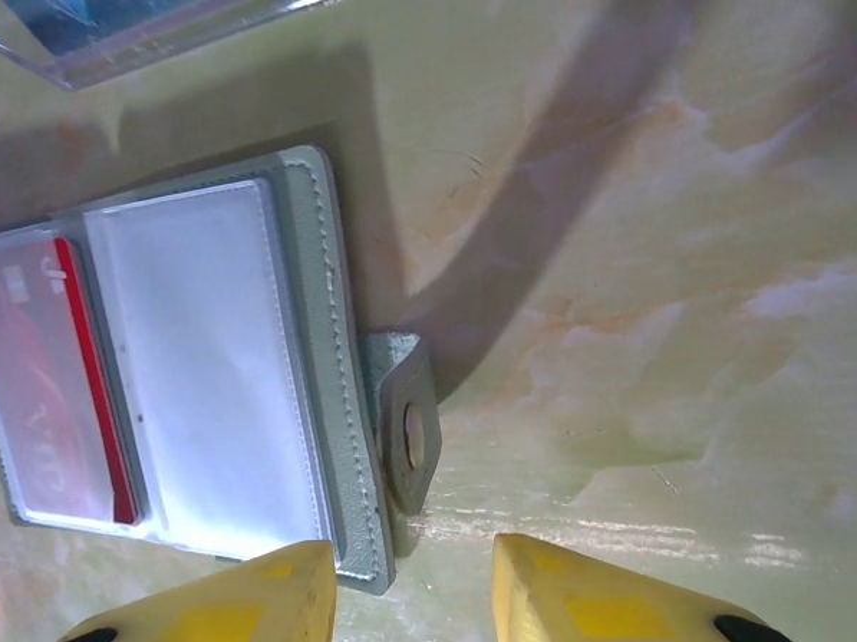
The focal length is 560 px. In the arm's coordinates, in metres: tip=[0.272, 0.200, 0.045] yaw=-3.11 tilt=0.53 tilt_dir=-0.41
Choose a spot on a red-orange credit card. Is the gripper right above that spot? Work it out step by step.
Red-orange credit card: at (36, 352)
Where the gripper would land: (483, 484)
Gap right in the picture: about -0.137 m
Gap up in the picture: about 0.021 m
Picture right, in the arm's axes = (cos(yaw), sin(yaw)) = (cos(-3.11), sin(-3.11)) = (-1.000, -0.032)
Picture up, in the arm's axes = (-sin(yaw), cos(yaw)) = (0.032, -1.000)
Move = gap right * picture right + gap up * picture up = -0.137 * (-1.000, -0.032) + 0.021 * (0.032, -1.000) = (0.138, -0.017) m
New position = tip + move = (0.272, 0.200) + (0.138, -0.017) = (0.410, 0.183) m
Distance to move = sqrt(0.138^2 + (-0.017)^2) = 0.139 m
Lined up (within 0.02 m)? 0.139 >= 0.02, so no
